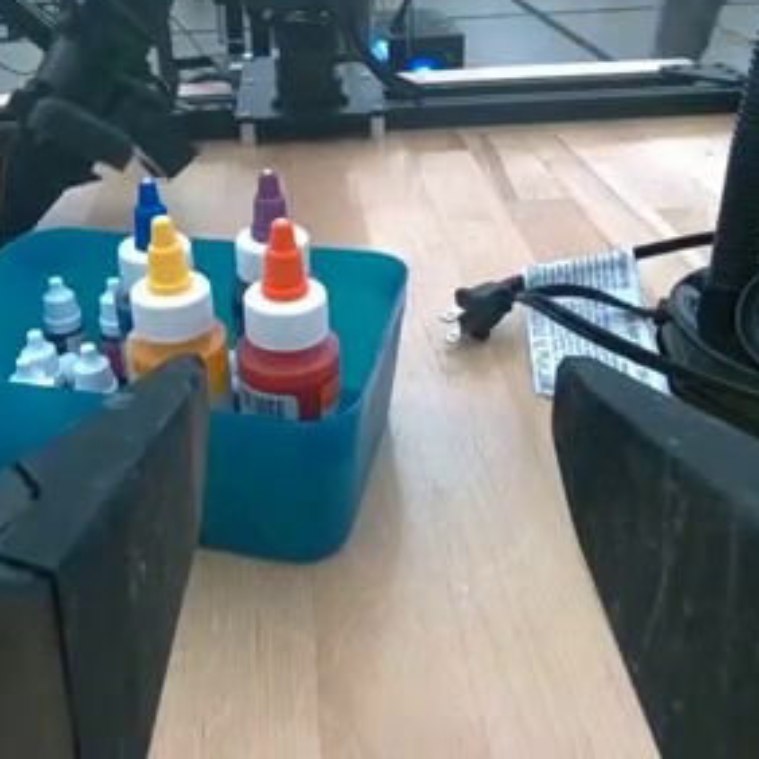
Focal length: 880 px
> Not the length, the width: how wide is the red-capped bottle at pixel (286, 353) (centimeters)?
I'd say 2.5 centimeters.
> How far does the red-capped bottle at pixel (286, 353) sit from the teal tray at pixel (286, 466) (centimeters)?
Close to 3.7 centimeters.
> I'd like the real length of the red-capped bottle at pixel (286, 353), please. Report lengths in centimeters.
I'd say 6.1 centimeters.
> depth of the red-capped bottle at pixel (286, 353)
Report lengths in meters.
0.271 meters from the camera.
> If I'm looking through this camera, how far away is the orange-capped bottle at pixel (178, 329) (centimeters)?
The depth is 28.2 centimeters.
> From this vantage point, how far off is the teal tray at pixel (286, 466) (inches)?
The camera is 10.9 inches from the teal tray at pixel (286, 466).
